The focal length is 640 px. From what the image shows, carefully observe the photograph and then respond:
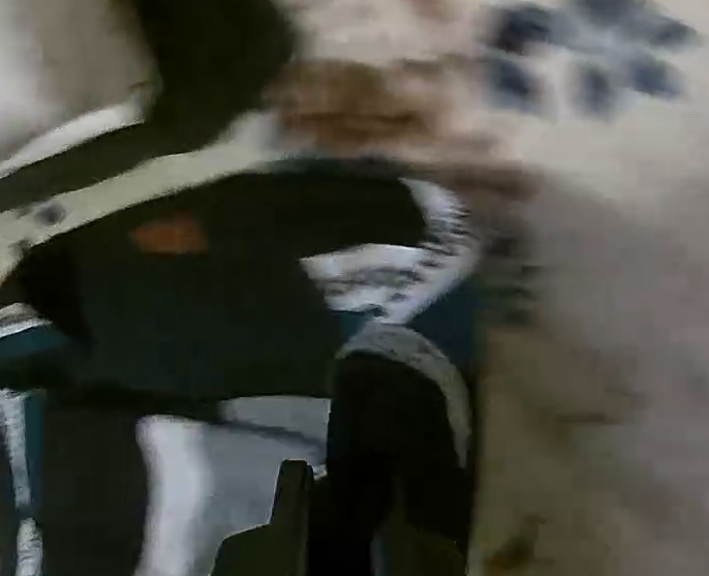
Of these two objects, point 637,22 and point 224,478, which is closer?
point 637,22

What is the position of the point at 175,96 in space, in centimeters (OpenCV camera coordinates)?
(-9.3, -10.0, 31.4)

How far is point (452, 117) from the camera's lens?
0.255m

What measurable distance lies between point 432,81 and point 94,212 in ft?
0.677

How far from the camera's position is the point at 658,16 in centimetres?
21.4

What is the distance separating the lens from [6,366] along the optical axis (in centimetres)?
37.5

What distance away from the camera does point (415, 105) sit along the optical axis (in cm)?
26.1

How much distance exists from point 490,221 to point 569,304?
0.046 meters

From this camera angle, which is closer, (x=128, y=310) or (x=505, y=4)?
(x=505, y=4)

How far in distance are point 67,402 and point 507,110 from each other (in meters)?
0.288

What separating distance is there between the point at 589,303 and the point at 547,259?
24mm

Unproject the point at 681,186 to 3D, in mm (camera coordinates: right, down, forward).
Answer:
(127, -40, 223)

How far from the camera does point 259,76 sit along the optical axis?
292 mm

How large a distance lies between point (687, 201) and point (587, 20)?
8.1 centimetres

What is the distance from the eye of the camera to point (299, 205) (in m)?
0.270

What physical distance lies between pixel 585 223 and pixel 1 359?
361 mm

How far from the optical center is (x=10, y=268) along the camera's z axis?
1.251 feet

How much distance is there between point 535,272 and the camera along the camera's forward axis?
0.804 ft

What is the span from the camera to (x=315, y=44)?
0.278 meters

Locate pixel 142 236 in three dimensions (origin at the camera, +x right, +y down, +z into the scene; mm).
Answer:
(-109, -27, 315)

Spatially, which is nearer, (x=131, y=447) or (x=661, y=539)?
(x=661, y=539)
